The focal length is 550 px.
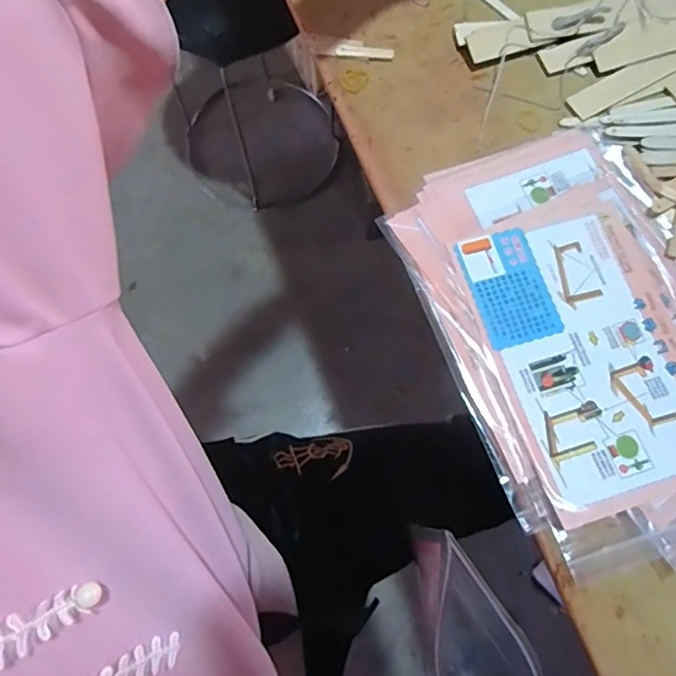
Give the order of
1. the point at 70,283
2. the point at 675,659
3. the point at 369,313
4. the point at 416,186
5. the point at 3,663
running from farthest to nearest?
the point at 369,313 > the point at 416,186 > the point at 675,659 > the point at 70,283 > the point at 3,663

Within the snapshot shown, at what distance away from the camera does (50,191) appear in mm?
222

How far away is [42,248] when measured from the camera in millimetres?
224

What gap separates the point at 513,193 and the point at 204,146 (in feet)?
3.56

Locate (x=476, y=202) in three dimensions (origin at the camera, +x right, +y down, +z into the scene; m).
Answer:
(0.110, -0.108, 0.423)

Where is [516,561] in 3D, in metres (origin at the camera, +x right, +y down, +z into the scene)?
(0.342, 0.422, 1.057)

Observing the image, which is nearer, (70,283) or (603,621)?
(70,283)

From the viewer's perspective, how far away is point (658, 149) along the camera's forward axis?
428 mm

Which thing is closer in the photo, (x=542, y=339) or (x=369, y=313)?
(x=542, y=339)

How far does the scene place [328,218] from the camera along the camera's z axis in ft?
4.00

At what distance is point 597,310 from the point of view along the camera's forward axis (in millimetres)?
400

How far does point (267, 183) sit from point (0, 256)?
1.09 m

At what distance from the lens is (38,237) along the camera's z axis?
222mm

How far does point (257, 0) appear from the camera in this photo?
0.77 meters

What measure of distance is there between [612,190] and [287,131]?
103.3cm

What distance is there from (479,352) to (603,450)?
4.09 inches

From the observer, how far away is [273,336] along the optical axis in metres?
1.16

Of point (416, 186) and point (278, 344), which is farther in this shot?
point (278, 344)

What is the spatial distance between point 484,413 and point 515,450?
0.03 m

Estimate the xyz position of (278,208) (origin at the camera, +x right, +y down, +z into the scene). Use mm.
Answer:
(-131, -297, 1231)

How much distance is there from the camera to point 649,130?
43.3cm

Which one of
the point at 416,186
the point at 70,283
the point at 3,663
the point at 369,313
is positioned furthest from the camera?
the point at 369,313

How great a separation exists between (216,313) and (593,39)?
88.1 cm
